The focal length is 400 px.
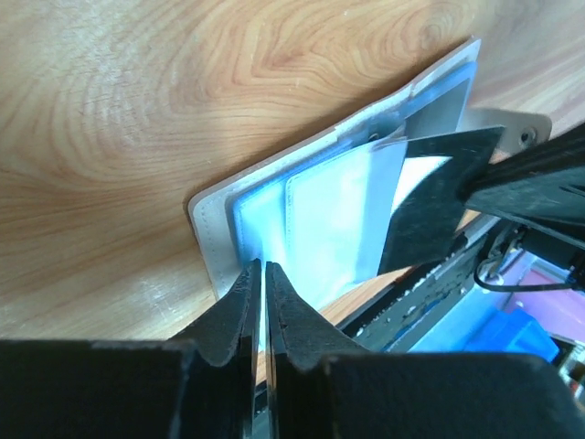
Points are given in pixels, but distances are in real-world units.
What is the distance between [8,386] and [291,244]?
12.4 centimetres

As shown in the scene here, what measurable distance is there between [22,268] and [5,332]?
20 millimetres

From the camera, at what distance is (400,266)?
20.2 centimetres

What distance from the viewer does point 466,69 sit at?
187mm

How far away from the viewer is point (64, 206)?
92 millimetres

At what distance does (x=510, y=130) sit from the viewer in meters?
0.199

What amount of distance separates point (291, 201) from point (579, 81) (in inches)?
14.05

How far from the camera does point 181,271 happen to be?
131 mm

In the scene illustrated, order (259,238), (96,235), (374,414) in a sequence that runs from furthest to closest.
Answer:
(259,238) → (96,235) → (374,414)

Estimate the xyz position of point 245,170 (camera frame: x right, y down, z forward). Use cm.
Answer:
(-1.5, -1.6, 12.7)

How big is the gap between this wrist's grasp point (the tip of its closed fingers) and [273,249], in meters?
0.009

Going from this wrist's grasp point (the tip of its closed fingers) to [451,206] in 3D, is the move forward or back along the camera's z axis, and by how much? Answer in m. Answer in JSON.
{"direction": "forward", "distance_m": 0.032}

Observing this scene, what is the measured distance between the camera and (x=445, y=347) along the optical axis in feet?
1.937

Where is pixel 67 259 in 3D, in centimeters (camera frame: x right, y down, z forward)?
(-5.9, 1.0, 9.9)

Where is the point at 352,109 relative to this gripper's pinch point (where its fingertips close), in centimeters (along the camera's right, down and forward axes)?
(3.4, -6.1, 0.4)

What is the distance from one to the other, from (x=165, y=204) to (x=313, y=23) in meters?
0.070

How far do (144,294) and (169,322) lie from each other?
0.066 feet

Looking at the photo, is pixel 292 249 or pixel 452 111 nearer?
pixel 292 249

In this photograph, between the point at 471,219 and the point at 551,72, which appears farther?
the point at 471,219

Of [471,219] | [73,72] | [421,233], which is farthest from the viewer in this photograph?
[471,219]

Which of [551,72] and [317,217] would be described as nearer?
[317,217]

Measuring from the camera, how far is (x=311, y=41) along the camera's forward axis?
0.122m

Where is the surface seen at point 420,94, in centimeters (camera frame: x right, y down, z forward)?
(5.5, -5.4, 17.5)

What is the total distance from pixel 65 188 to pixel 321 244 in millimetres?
101

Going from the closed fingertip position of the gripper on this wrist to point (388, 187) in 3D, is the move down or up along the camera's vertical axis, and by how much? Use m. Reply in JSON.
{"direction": "up", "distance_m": 0.032}

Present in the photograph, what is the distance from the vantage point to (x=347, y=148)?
15.0cm

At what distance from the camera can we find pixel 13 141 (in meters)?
0.078
